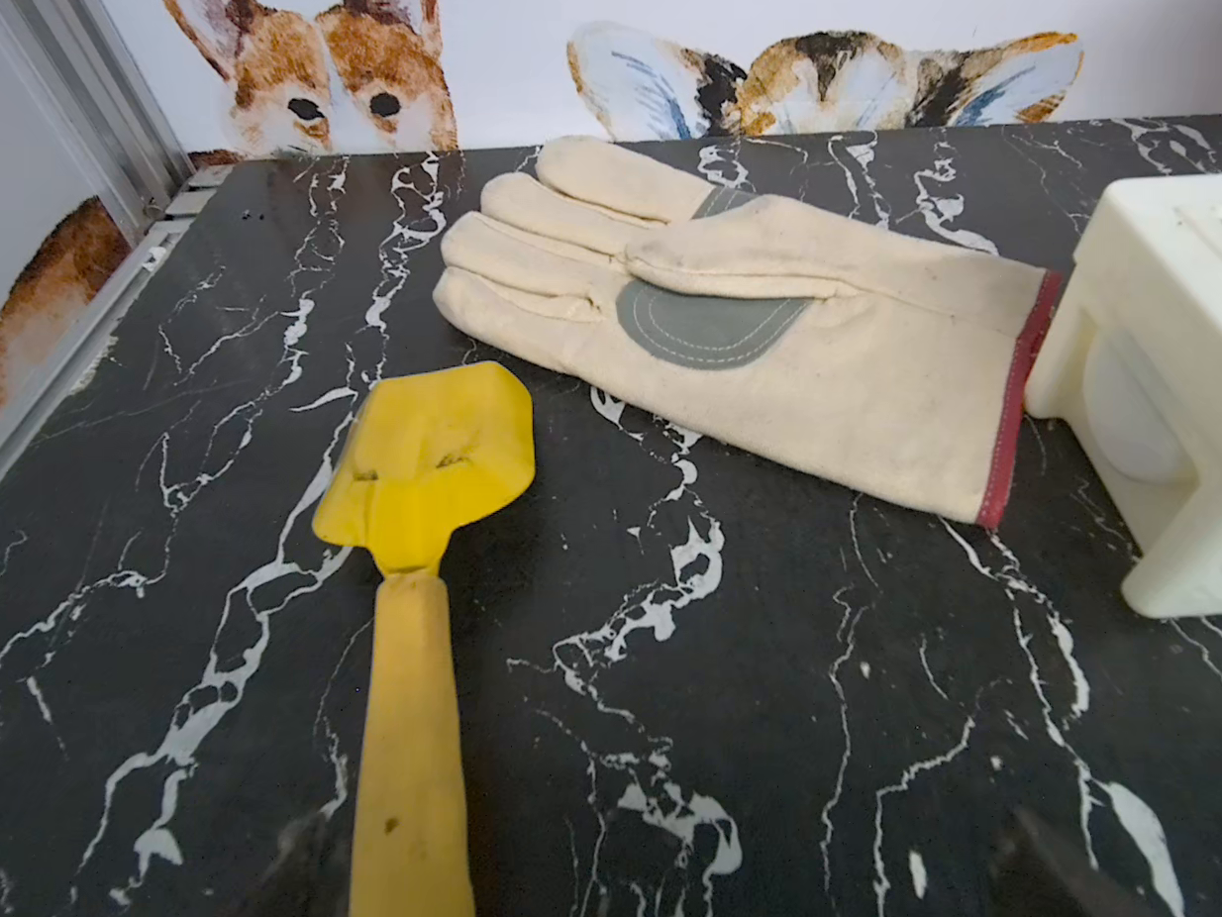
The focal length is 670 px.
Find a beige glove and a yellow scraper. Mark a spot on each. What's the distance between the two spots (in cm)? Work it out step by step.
Beige glove: pixel (824, 341), depth ≈ 25.2 cm
Yellow scraper: pixel (435, 464), depth ≈ 18.9 cm
Difference across the image ≈ 13.3 cm
Depth difference = 25.2 − 18.9 = 6.3 cm
Straight-line distance = √(difference across the image² + depth difference²) = √(13.3² + 6.3²) = 14.7 cm
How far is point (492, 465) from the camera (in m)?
0.19
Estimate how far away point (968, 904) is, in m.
0.15
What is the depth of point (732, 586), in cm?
19.7
